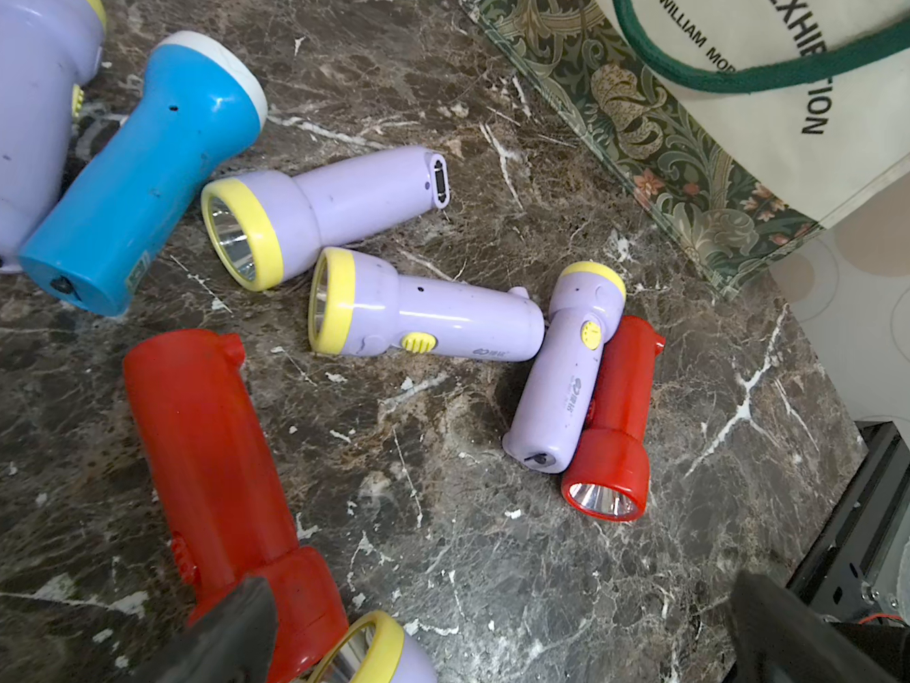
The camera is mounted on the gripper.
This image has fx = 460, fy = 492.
**Question:** Horizontally in the camera view, the space between the red flashlight @ (195,415) and the lilac flashlight @ (586,304) lies on which side of the red flashlight @ (195,415), left or right?
**Answer:** Right.

**Question:** Which way, right or left in the image, would the blue flashlight @ (195,122) be shoved if the lilac flashlight @ (586,304) were pushed straight into it?
**Answer:** Left.

**Question:** If both were the same real size, which would look smaller in the photo: the lilac flashlight @ (586,304) or the red flashlight @ (195,415)?
**Answer:** The lilac flashlight.

**Question:** If I tell the robot to shift its gripper leftward in the camera frame, will that help it reach the blue flashlight @ (195,122)?
**Answer:** Yes.

